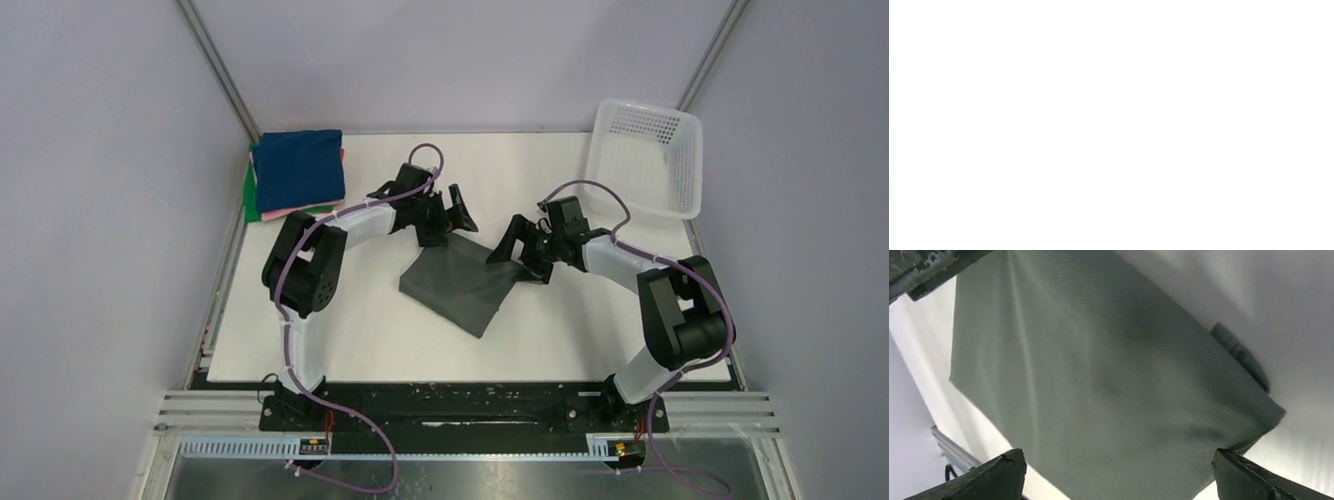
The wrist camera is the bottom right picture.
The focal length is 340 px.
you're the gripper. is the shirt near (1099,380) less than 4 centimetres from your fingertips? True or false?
False.
